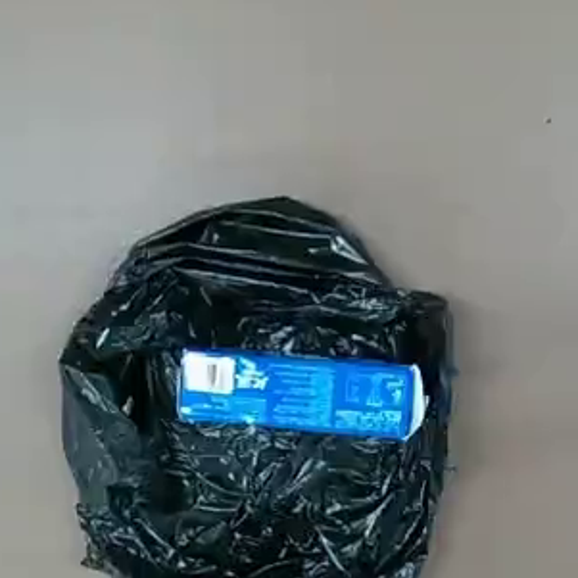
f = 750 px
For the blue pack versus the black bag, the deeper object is the black bag.
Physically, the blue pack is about 185 mm in length.
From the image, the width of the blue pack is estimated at 54 mm.
